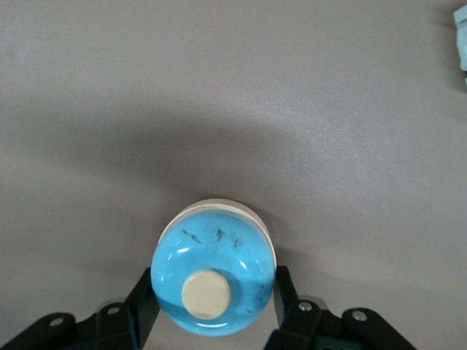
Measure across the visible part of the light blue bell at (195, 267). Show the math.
Real size: about 5.4 cm
Edge pixels: (151, 267), (275, 267)
Size in the image = 275 - 151 = 124 px
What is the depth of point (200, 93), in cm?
15.2
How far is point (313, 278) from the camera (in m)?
0.163
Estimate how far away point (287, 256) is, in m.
0.162
